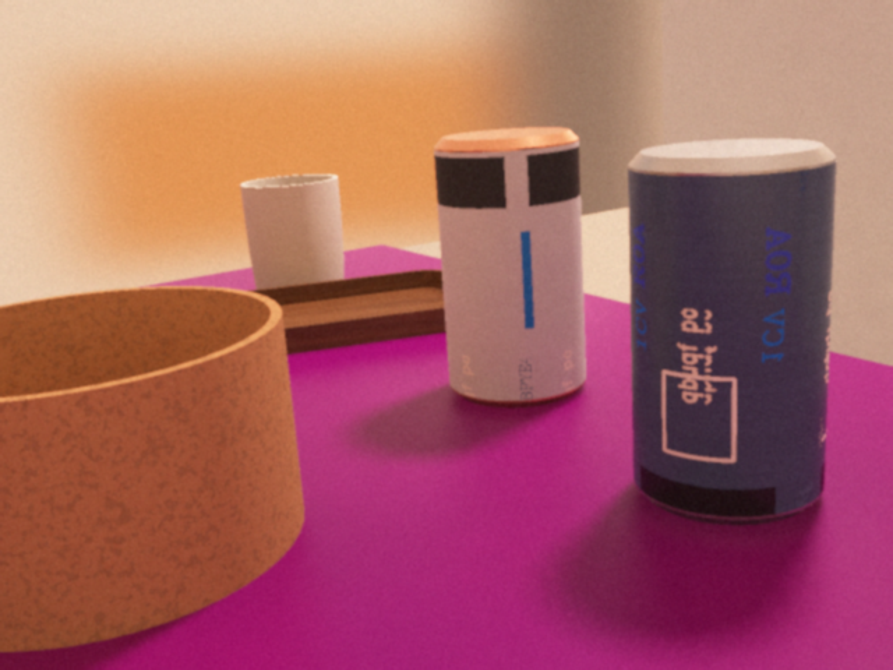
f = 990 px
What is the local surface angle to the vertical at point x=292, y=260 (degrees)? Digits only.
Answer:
3
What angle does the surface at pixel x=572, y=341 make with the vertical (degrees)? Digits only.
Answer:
0
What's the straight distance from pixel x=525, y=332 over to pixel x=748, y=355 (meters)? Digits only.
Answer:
0.144
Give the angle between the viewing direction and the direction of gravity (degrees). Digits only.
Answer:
75
